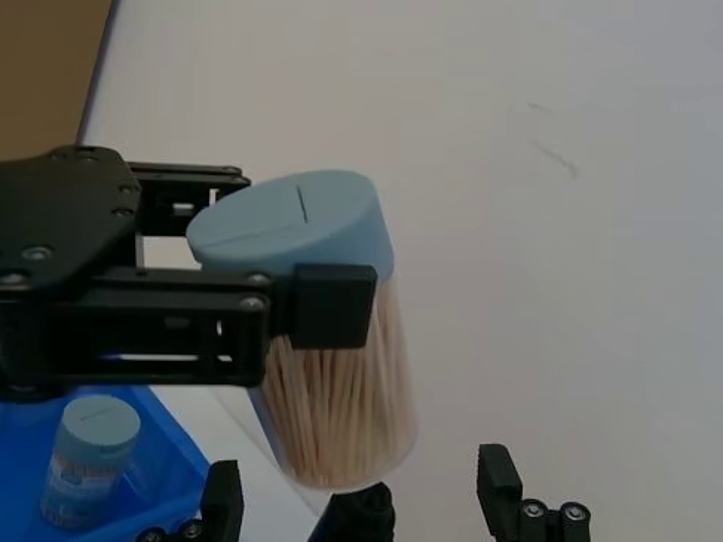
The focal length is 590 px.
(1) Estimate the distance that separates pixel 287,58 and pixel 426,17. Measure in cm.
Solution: 14.5cm
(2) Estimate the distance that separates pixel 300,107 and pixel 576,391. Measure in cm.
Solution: 32.0cm
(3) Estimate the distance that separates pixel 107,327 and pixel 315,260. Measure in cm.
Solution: 5.0cm
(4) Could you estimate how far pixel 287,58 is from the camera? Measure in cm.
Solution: 51.9cm
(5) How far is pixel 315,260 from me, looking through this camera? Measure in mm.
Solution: 145mm
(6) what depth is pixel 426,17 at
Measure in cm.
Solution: 42.8cm
